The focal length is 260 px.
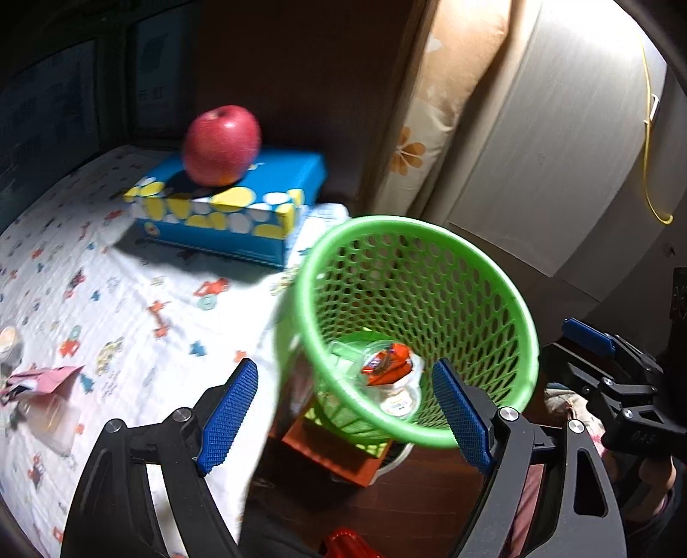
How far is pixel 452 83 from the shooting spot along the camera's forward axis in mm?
405

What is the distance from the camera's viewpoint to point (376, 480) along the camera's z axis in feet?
2.10

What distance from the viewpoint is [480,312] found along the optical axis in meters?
0.33

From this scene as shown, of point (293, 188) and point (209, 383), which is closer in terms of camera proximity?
point (209, 383)

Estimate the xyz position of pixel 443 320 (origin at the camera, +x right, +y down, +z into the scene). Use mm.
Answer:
(156, 44, 388)

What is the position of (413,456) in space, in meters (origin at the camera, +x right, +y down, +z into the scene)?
(0.226, 0.527, 0.704)

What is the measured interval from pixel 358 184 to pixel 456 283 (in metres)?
0.20

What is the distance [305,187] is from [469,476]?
3.200 ft

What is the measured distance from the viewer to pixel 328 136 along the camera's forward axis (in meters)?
0.31

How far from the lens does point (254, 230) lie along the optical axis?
0.797 ft

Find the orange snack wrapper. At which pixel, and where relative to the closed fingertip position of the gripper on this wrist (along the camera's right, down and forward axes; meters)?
(384, 365), offset (0.060, 0.072, 0.240)

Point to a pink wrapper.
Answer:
(41, 378)

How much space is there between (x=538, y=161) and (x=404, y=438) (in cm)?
58.3

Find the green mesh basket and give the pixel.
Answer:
[526,343]

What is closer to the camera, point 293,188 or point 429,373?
point 293,188

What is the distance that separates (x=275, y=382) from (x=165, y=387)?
10.7 centimetres

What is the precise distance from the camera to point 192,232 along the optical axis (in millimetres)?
266

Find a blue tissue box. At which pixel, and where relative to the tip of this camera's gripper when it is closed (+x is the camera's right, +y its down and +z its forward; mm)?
(241,201), offset (-97, -121, 99)

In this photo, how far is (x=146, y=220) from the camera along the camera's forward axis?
0.846ft

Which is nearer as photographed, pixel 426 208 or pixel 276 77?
pixel 276 77

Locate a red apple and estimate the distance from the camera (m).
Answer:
[222, 144], 0.200 m

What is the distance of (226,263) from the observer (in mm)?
287

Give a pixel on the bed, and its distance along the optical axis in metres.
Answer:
(128, 300), 0.234 metres
